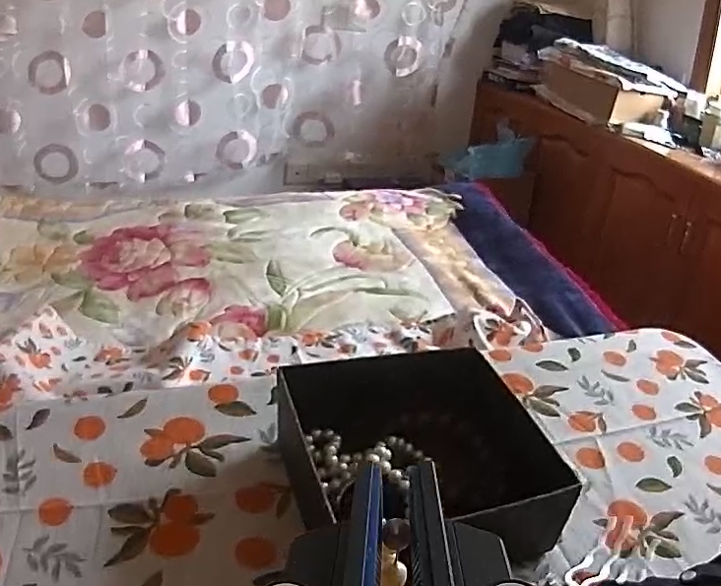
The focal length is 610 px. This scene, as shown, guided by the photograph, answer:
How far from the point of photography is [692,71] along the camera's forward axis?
5.839 feet

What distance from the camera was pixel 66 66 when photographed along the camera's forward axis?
1.754 meters

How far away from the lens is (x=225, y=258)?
1.172 metres

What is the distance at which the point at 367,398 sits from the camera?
36.3 centimetres

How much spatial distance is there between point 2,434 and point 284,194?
47.38 inches

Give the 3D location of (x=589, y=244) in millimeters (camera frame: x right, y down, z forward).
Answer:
(724, -159, 1828)

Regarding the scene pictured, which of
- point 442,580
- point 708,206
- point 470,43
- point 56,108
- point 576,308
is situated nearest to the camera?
point 442,580

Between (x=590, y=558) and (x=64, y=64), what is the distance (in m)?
2.044

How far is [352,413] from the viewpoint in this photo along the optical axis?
0.364 meters

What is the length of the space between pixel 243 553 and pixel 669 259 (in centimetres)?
155.1

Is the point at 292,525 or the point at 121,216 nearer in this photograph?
the point at 292,525

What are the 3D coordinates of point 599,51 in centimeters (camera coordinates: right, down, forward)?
(80.0, -83.6, 184.3)

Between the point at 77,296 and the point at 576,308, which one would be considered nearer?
the point at 77,296

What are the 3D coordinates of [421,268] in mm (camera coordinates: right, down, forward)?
(121, -50, 1212)

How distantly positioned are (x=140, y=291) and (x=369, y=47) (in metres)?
1.427

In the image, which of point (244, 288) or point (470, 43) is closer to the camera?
point (244, 288)

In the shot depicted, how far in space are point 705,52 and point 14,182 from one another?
2.417 metres

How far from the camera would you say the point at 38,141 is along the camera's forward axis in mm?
1833

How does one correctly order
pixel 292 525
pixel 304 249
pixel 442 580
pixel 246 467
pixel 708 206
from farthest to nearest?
pixel 708 206 → pixel 304 249 → pixel 246 467 → pixel 292 525 → pixel 442 580

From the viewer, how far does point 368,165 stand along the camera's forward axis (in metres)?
2.290

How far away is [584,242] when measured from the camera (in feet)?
6.060

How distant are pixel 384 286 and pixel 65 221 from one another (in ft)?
2.431

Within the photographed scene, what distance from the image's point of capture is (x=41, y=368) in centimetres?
75.9
